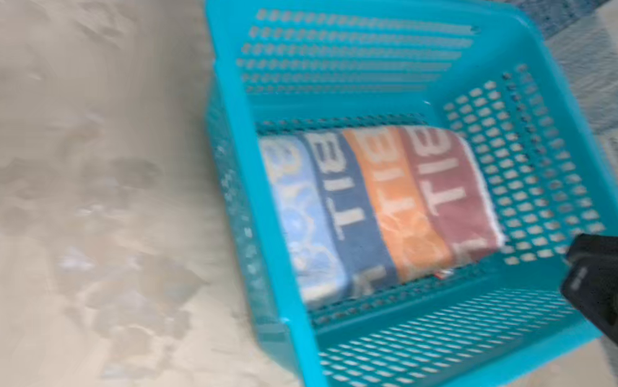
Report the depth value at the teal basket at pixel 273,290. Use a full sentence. Seen from the camera, the teal basket at pixel 273,290 lies at a depth of 0.208 m.
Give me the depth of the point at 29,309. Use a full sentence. The distance from the camera to the point at 29,309 is 0.220 m.
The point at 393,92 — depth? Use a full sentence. The distance from the camera to the point at 393,92 comes out to 0.471 m.
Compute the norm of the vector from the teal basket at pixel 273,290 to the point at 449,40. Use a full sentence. From the teal basket at pixel 273,290 to the point at 449,40 it is 0.319 m.
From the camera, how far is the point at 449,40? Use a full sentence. The distance from the camera to the point at 449,40 comes out to 0.433 m.
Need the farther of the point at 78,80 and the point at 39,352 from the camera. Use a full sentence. As for the point at 78,80 and the point at 39,352, the farther away is the point at 78,80.
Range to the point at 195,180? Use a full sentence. Along the camera's viewing axis, the point at 195,180 is 0.316 m out.
